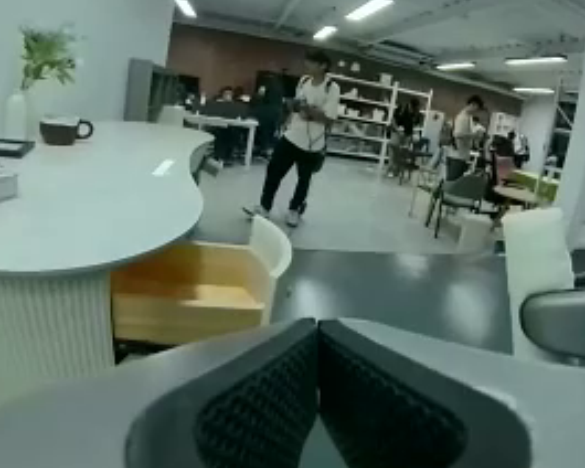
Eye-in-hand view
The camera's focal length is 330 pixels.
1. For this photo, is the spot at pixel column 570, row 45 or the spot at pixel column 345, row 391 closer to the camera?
The spot at pixel column 345, row 391 is nearer the lens.
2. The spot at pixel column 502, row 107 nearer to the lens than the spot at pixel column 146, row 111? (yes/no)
no
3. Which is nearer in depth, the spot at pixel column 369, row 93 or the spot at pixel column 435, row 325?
I'd say the spot at pixel column 435, row 325.
